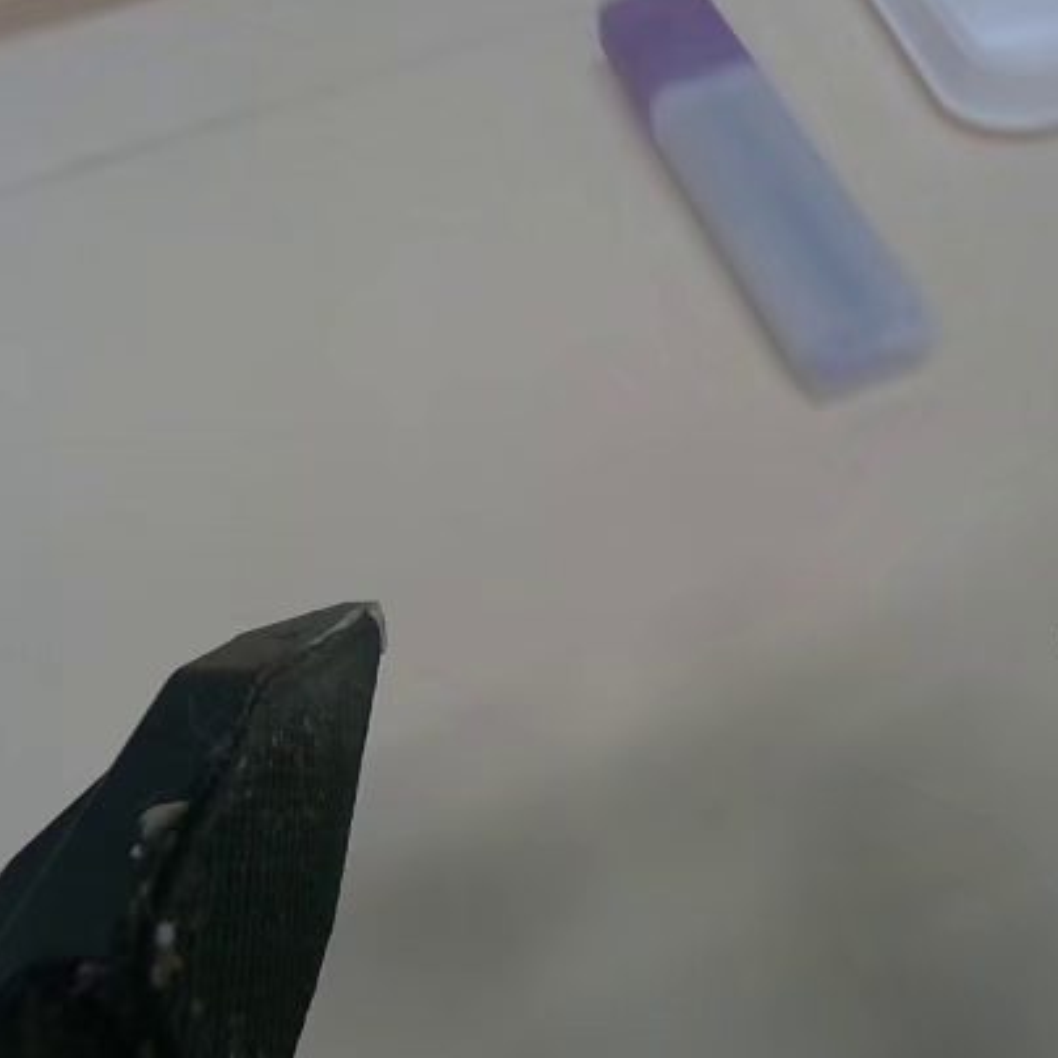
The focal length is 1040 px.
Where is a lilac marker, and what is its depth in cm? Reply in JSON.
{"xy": [834, 294], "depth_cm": 19.9}
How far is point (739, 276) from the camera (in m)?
0.208
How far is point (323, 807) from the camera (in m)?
0.084
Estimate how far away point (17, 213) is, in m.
0.251
